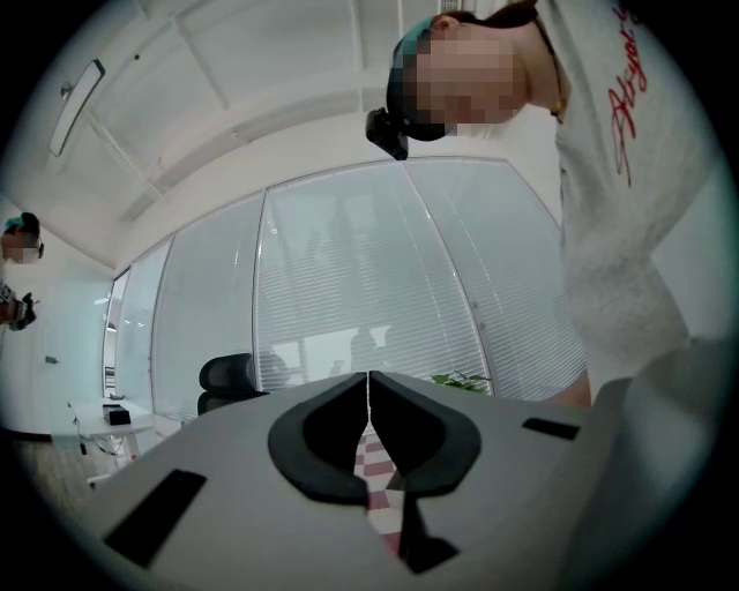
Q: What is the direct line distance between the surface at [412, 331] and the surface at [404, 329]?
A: Roughly 1.5 inches
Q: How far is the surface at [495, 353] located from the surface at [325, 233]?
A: Roughly 44.3 inches
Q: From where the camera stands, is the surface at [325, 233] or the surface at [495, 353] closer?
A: The surface at [495, 353]
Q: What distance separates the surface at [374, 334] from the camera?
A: Roughly 31.1 inches
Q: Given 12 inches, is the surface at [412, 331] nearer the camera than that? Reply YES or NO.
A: NO
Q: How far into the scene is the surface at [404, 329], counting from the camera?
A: Roughly 31.1 inches
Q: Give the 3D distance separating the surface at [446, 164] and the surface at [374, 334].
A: Roughly 56.2 inches
